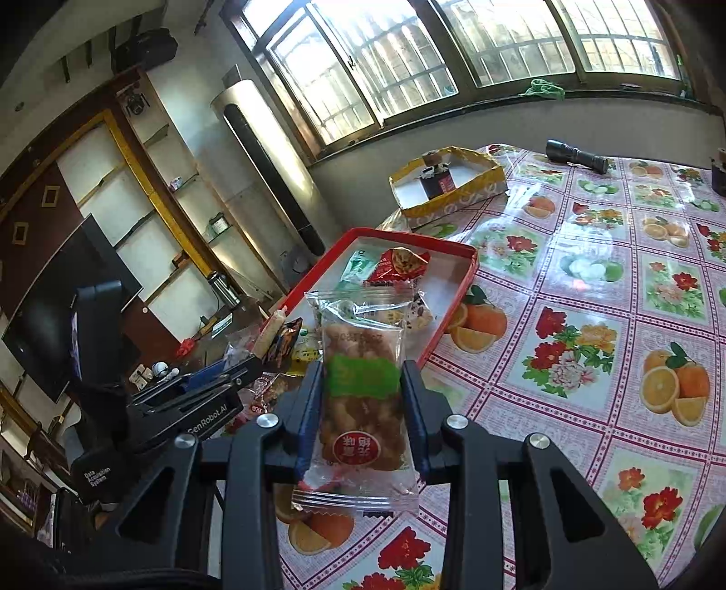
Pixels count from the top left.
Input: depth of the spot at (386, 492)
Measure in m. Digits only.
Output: 0.1
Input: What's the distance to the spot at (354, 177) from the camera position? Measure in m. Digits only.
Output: 1.8
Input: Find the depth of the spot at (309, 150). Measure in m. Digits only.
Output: 1.9
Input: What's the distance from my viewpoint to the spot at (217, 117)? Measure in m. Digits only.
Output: 1.5
